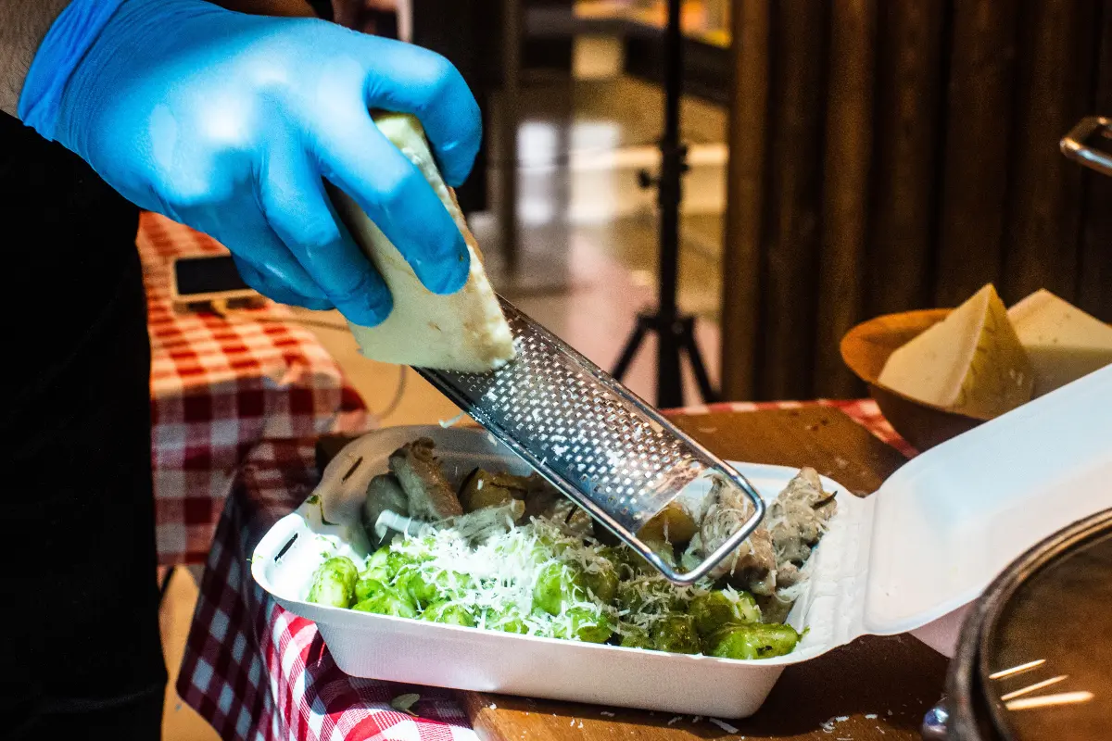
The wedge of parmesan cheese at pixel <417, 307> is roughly 2.8in across.
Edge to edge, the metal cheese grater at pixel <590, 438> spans 2.3in.
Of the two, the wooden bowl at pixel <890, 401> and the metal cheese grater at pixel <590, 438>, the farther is the wooden bowl.
